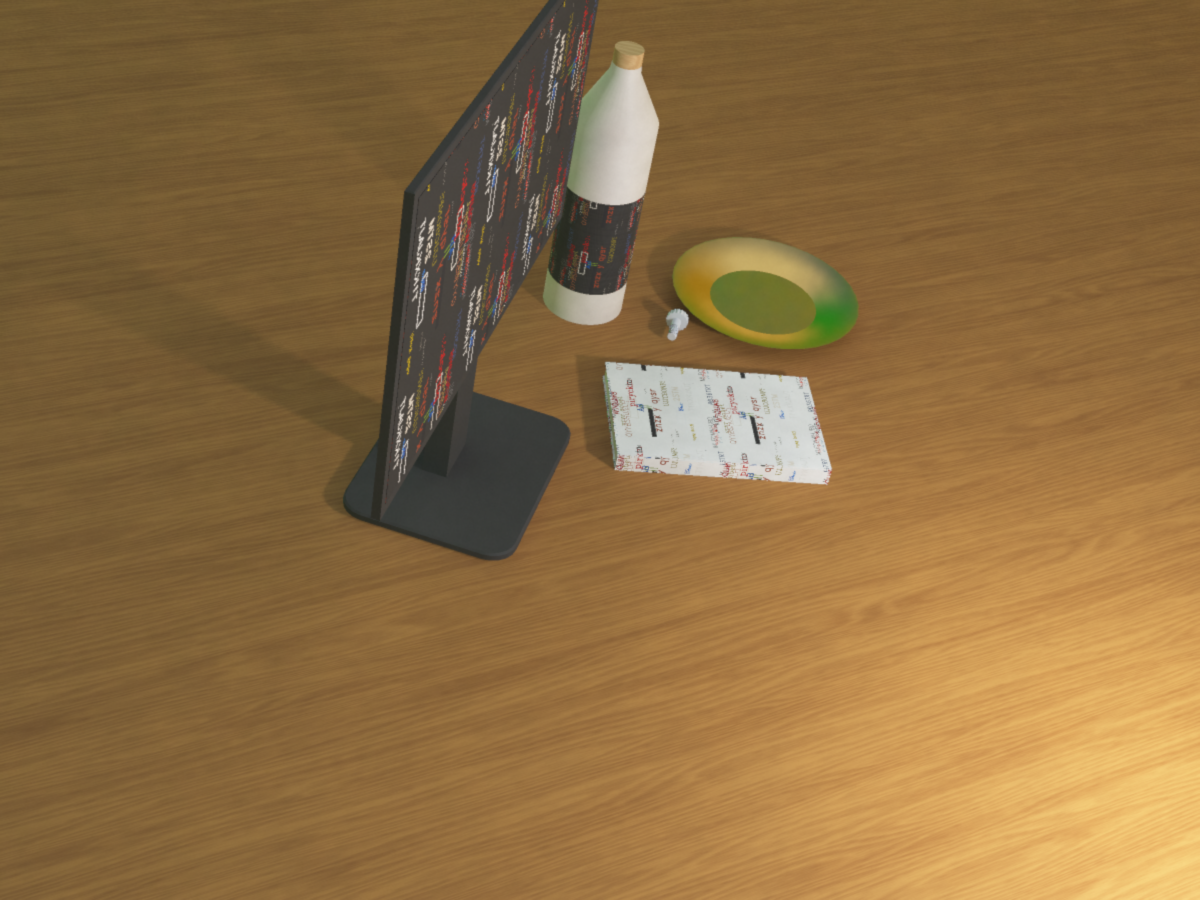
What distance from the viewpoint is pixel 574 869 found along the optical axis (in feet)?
4.477

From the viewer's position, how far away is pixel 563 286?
1.891m

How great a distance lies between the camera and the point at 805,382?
186.5cm

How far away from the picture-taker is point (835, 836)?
4.693 ft

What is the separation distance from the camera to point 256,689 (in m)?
1.451

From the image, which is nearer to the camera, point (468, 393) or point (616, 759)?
point (616, 759)

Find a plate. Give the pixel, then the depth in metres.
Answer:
(765, 293), 2.008 metres

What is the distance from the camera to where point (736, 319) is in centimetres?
196.0

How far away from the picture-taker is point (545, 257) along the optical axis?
200.0 cm

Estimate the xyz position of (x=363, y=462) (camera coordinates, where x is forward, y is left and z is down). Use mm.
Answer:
(1672, 225, 12)

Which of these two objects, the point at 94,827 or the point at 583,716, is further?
the point at 583,716

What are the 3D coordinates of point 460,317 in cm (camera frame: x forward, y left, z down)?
(147.4, 11.7, -11.1)

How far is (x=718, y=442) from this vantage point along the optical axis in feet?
5.789

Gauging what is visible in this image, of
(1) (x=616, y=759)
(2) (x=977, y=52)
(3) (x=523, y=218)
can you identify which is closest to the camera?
(1) (x=616, y=759)

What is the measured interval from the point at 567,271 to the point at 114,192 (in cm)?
52.4

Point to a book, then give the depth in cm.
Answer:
[714, 424], 178.6 cm

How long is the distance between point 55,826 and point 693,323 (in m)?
0.915

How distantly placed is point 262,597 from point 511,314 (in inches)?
19.93

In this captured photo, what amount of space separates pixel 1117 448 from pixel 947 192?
503mm
